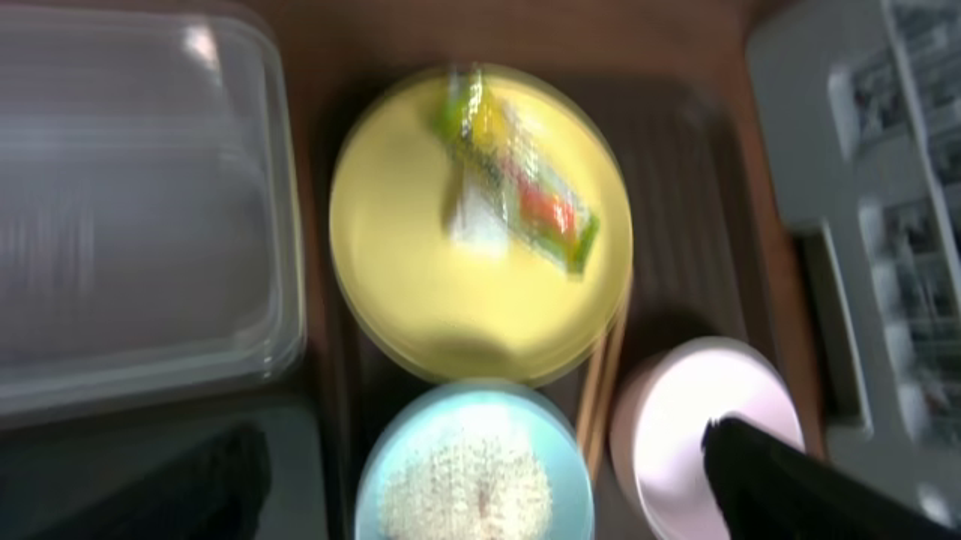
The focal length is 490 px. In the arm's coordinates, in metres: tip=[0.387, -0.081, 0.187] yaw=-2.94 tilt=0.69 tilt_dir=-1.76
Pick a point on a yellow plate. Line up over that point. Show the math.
Yellow plate: at (437, 302)
Going straight down, the gripper lands at: (379, 386)
Offset right in the image: about 0.031 m
Offset up in the image: about 0.049 m
Image right, in the arm's axes = (cos(yaw), sin(yaw)) = (cos(-2.94), sin(-2.94)) = (-0.980, -0.200)
Image up, in the arm's axes = (-sin(yaw), cos(yaw)) = (0.200, -0.980)
Move = offset right * image right + offset up * image up = 0.031 * (-0.980, -0.200) + 0.049 * (0.200, -0.980) = (-0.021, -0.054) m
Goal = tip + move = (0.387, -0.081) + (-0.021, -0.054) = (0.366, -0.135) m
Distance to move = sqrt((-0.021)^2 + (-0.054)^2) = 0.058 m
Already lined up (within 0.02 m)? 0.058 >= 0.02, so no
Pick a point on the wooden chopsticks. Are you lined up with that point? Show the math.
Wooden chopsticks: at (604, 381)
Going straight down, the gripper lands at: (379, 386)
Offset right in the image: about 0.141 m
Offset up in the image: about 0.002 m
Image right, in the arm's axes = (cos(yaw), sin(yaw)) = (cos(-2.94), sin(-2.94)) = (-0.980, -0.200)
Image up, in the arm's axes = (-sin(yaw), cos(yaw)) = (0.200, -0.980)
Move = offset right * image right + offset up * image up = 0.141 * (-0.980, -0.200) + 0.002 * (0.200, -0.980) = (-0.138, -0.030) m
Goal = tip + move = (0.387, -0.081) + (-0.138, -0.030) = (0.249, -0.111) m
Distance to move = sqrt((-0.138)^2 + (-0.030)^2) = 0.141 m
Lined up (within 0.02 m)? 0.141 >= 0.02, so no
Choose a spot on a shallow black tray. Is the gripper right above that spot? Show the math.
Shallow black tray: at (90, 453)
Going straight down, the gripper lands at: (379, 386)
Offset right in the image: about -0.135 m
Offset up in the image: about -0.032 m
Image right, in the arm's axes = (cos(yaw), sin(yaw)) = (cos(-2.94), sin(-2.94)) = (-0.980, -0.200)
Image up, in the arm's axes = (-sin(yaw), cos(yaw)) = (0.200, -0.980)
Move = offset right * image right + offset up * image up = -0.135 * (-0.980, -0.200) + (-0.032) * (0.200, -0.980) = (0.126, 0.058) m
Goal = tip + move = (0.387, -0.081) + (0.126, 0.058) = (0.513, -0.023) m
Distance to move = sqrt(0.126^2 + 0.058^2) = 0.139 m
Lined up (within 0.02 m)? 0.139 >= 0.02, so no
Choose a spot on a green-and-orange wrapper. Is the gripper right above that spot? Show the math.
Green-and-orange wrapper: at (518, 180)
Going straight down, the gripper lands at: (379, 386)
Offset right in the image: about 0.070 m
Offset up in the image: about 0.117 m
Image right, in the arm's axes = (cos(yaw), sin(yaw)) = (cos(-2.94), sin(-2.94)) = (-0.980, -0.200)
Image up, in the arm's axes = (-sin(yaw), cos(yaw)) = (0.200, -0.980)
Move = offset right * image right + offset up * image up = 0.070 * (-0.980, -0.200) + 0.117 * (0.200, -0.980) = (-0.045, -0.129) m
Goal = tip + move = (0.387, -0.081) + (-0.045, -0.129) = (0.342, -0.210) m
Distance to move = sqrt((-0.045)^2 + (-0.129)^2) = 0.137 m
Lined up (within 0.02 m)? 0.137 >= 0.02, so no
